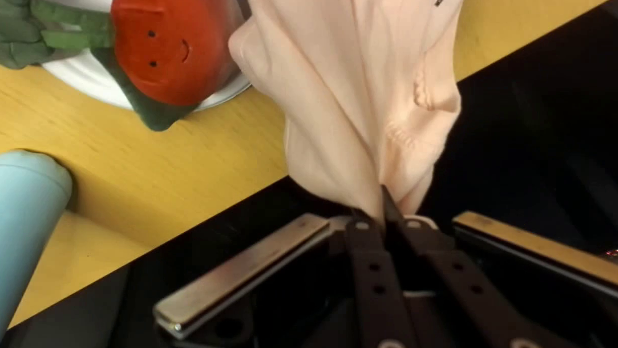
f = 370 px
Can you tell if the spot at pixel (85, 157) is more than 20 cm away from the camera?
Yes
